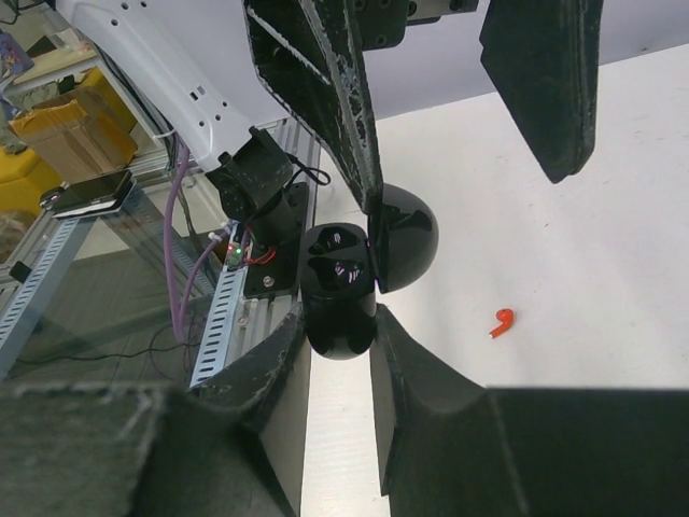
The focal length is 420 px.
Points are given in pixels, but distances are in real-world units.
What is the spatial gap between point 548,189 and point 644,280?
0.15 metres

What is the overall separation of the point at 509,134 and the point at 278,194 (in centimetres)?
32.3

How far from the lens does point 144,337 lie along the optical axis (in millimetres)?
604

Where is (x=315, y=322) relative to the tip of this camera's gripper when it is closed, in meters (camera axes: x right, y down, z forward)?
(-0.007, -0.001, -0.037)

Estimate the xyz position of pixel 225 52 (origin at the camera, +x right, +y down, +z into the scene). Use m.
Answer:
(-0.197, -0.341, 0.679)

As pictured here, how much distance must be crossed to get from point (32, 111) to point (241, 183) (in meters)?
0.58

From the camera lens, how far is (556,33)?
4.85 inches

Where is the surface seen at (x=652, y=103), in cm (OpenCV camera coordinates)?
(38.8, -19.9, 52.4)

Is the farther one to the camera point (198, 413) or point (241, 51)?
point (241, 51)

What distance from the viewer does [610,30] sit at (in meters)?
0.65

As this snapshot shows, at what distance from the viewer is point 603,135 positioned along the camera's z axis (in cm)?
51.4

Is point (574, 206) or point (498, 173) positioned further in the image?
point (498, 173)

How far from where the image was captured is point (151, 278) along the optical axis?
2.267 feet

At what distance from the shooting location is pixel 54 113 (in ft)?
2.42

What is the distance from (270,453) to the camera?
0.07 meters

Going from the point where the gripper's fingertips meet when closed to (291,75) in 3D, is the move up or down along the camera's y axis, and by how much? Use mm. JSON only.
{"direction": "up", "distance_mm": 83}

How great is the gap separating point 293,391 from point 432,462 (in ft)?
0.14

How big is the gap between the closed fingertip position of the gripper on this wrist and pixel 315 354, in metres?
0.29

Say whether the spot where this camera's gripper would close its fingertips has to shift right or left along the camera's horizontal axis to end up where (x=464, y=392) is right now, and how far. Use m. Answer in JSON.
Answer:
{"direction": "right", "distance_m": 0.022}

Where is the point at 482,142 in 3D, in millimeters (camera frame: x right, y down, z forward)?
(186, -162, 569)

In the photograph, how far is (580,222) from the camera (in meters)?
0.44

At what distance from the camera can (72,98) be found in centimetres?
73.9

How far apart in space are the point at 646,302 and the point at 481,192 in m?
0.21

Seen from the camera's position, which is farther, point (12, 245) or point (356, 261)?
point (12, 245)

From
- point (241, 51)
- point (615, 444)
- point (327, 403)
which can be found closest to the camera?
point (615, 444)

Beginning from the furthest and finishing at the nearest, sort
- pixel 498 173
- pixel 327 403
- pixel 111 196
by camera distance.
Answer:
pixel 111 196
pixel 498 173
pixel 327 403

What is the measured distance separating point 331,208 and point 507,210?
226mm
